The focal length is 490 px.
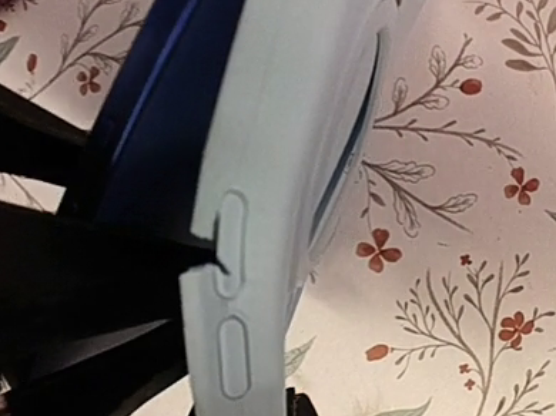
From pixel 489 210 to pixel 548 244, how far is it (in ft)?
0.084

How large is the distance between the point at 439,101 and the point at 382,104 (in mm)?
20

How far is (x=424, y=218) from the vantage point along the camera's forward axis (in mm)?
160

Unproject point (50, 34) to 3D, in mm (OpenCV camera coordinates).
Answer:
(-97, -73, 183)

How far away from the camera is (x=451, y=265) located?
159 millimetres

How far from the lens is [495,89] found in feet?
0.505

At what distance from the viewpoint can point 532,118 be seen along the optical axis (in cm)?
15.2

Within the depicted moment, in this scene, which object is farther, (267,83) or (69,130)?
(69,130)

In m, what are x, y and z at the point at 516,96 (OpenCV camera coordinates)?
(0.084, -0.037, 0.153)

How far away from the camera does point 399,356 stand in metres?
0.162

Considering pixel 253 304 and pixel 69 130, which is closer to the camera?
pixel 253 304

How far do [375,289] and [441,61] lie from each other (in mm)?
81

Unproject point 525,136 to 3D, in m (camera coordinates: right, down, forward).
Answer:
(0.086, -0.023, 0.153)

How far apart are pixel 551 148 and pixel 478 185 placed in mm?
30

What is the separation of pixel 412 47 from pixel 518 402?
0.438 ft

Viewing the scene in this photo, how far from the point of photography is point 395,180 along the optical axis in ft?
0.529

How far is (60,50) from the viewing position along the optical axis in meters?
0.182

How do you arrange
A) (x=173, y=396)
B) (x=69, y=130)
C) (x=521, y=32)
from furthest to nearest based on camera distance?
(x=173, y=396) > (x=521, y=32) > (x=69, y=130)

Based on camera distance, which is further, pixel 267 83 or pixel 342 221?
pixel 342 221

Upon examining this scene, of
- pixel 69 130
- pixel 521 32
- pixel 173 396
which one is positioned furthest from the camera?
pixel 173 396

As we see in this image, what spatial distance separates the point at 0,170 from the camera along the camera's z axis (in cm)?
8.7

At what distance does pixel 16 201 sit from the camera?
188mm

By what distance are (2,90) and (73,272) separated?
5.8 centimetres
